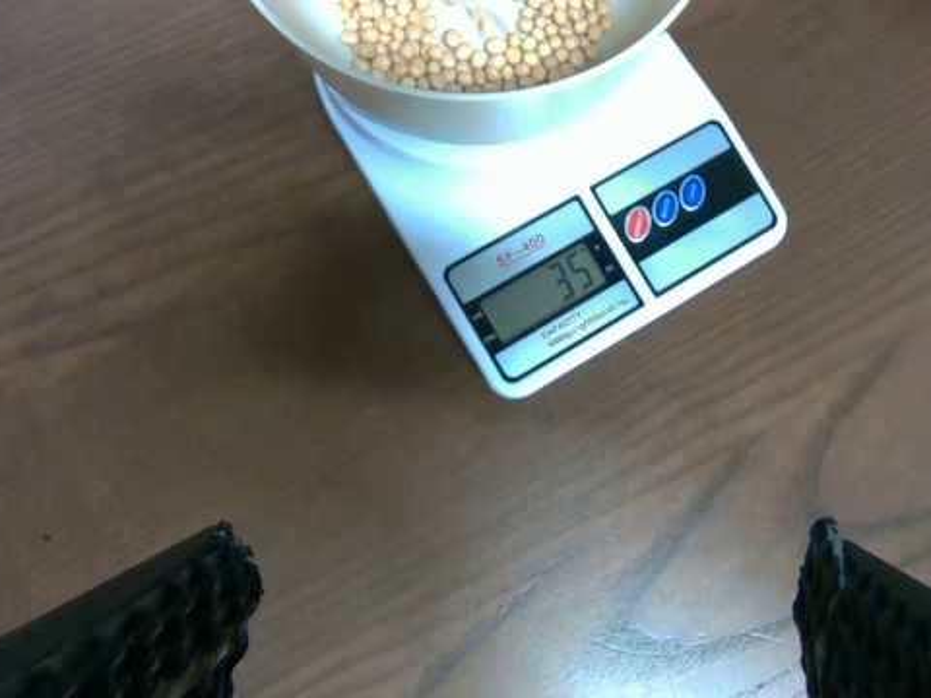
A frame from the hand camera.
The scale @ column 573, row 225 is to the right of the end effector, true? yes
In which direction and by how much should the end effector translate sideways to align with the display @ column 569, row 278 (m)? About 0.016 m to the right, I think.
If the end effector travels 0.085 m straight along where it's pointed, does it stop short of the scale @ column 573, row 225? yes
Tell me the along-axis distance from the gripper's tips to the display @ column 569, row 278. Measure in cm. Looks like 18.4 cm.
